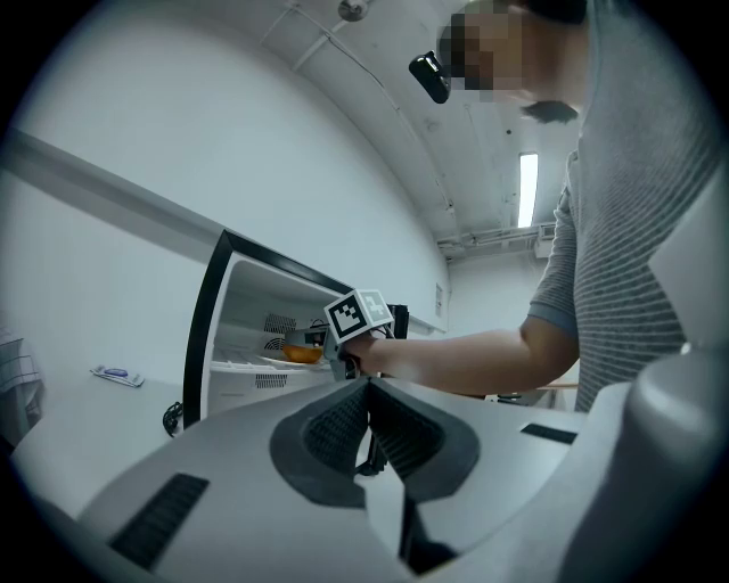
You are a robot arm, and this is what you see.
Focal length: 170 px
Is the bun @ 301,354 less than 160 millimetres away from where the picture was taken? no
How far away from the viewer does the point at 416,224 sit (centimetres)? 234.1
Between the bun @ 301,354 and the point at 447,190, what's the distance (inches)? 104.8
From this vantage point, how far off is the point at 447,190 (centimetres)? 207.9
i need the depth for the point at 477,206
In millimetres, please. 2238
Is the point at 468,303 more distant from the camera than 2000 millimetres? yes
